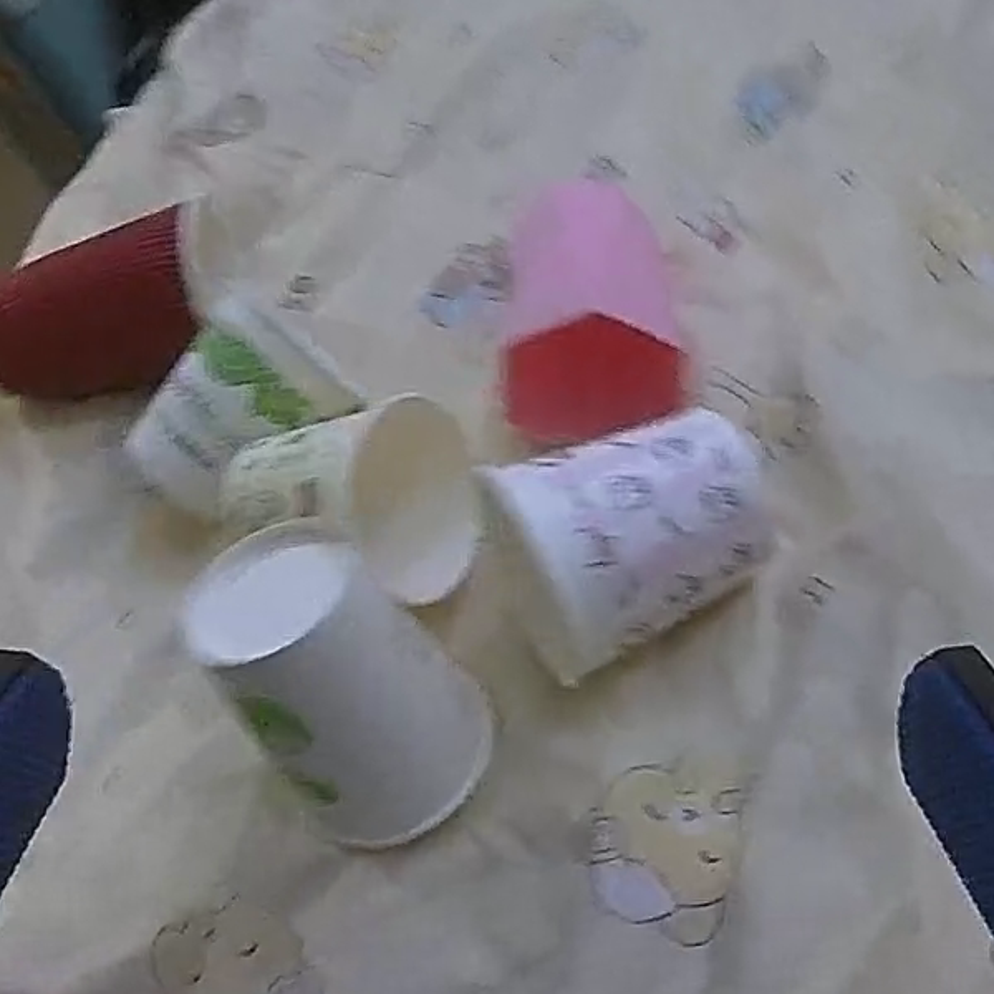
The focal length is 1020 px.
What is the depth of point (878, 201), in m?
0.380
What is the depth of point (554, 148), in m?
0.491
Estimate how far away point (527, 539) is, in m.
0.264
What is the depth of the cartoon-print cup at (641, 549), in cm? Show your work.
Real size ≈ 5.6 cm
Edge pixels: (609, 438), (665, 629)
Size in pixels = sqrt((665 - 609)^2 + (629 - 438)^2) = 199 px
Distance = focal length * real size / size in pixels = 1020 * 5.6 / 199 = 28.7 cm
